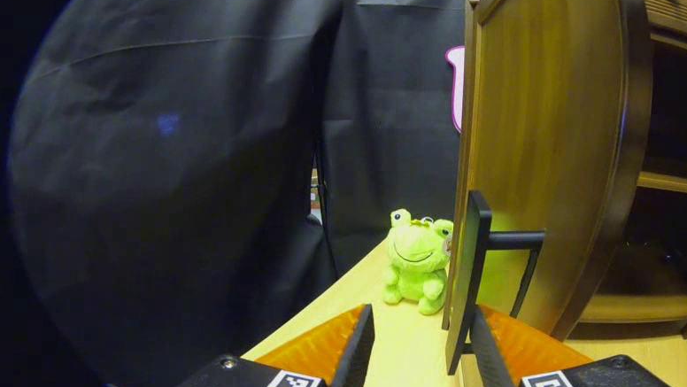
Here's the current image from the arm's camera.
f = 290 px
Please report the distance between the lens and the green plush frog. A rough figure will do. Say it as you would aloud.
Five hundred eight millimetres
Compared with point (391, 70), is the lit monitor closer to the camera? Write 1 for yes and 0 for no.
Not found
Estimate how far from the lens point (422, 367) is. A rough figure will do. Say it as you would aloud.
Four hundred millimetres
